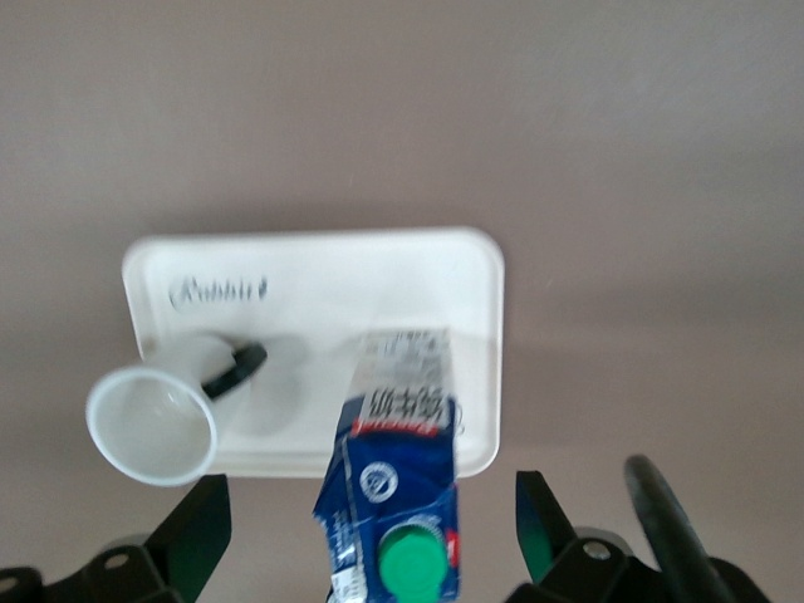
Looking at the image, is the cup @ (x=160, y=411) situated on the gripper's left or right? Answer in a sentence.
To bring the tool in line with the cup @ (x=160, y=411), nudge it left.
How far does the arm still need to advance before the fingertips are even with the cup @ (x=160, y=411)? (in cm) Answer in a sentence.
Only counting the approach direction, the cup @ (x=160, y=411) is forward of the fingertip plane by 23.6 cm.
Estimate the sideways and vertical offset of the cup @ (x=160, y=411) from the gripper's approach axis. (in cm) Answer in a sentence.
To line the gripper up with the cup @ (x=160, y=411) in its own frame, it should move 19.1 cm to the left and 5.8 cm down.
